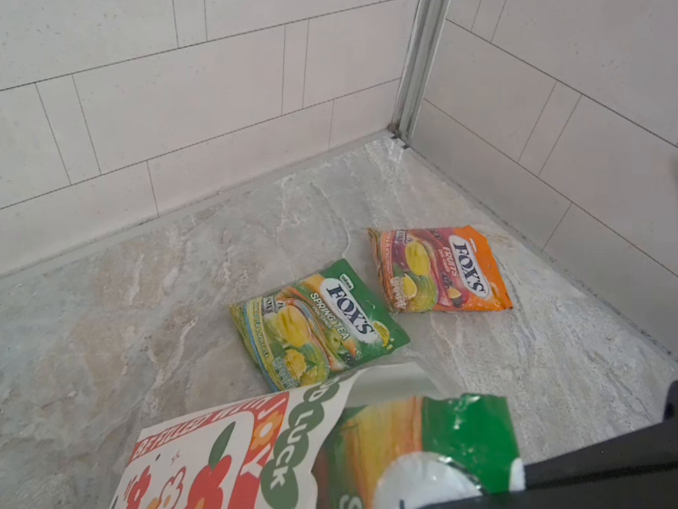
Q: Depth check: which is nearer the camera, the spot at (436, 344) or the spot at (84, 382)?
A: The spot at (84, 382)
Q: i need the depth for the spot at (21, 435)
Round it. Write numbers in words.
A: Forty-one centimetres
Q: is the spot at (622, 106) behind the spot at (546, 429) depth-wise
A: Yes
Q: The spot at (444, 254) — depth? Round it. Write numbers in words.
A: Sixty-one centimetres
